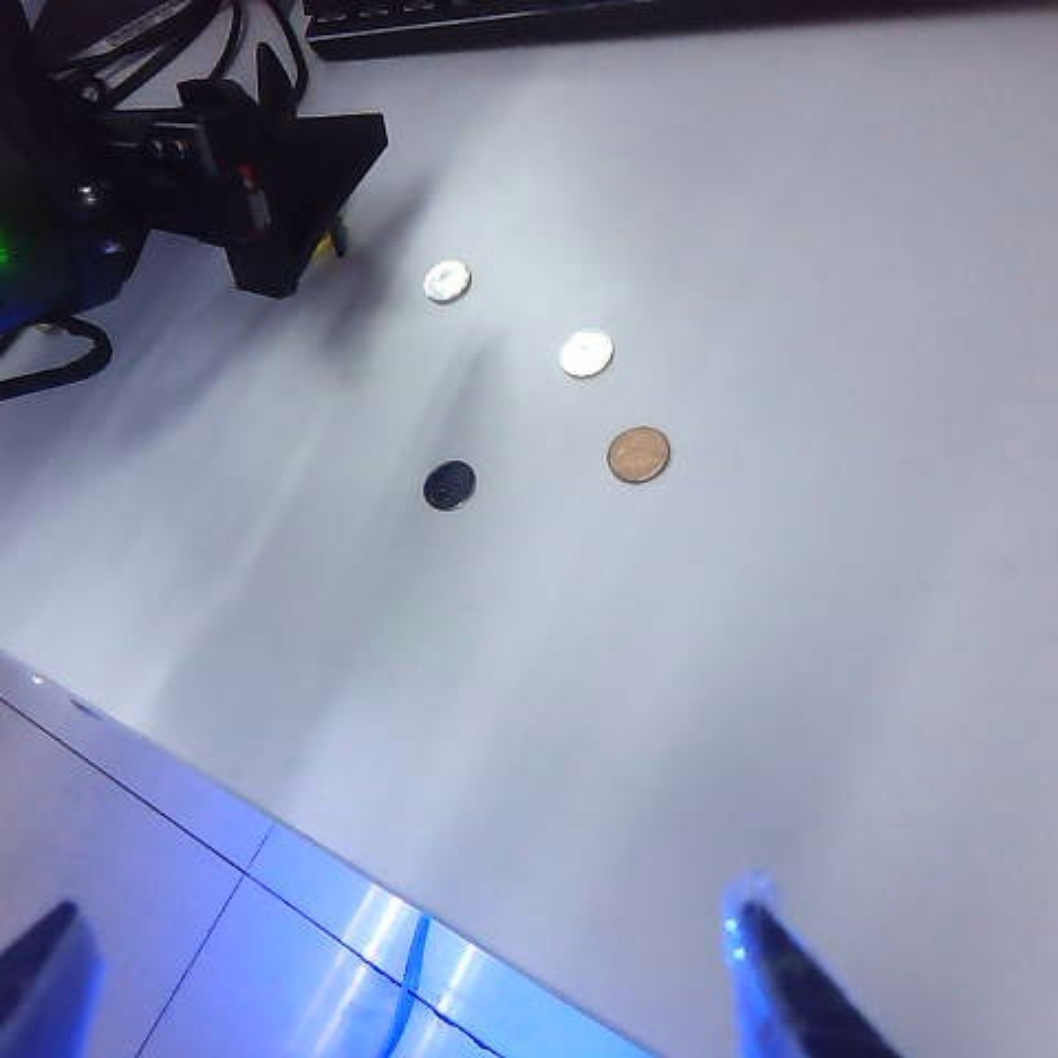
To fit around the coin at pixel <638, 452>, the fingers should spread 2.0 centimeters.
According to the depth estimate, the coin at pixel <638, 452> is 32.0 centimeters from the camera.
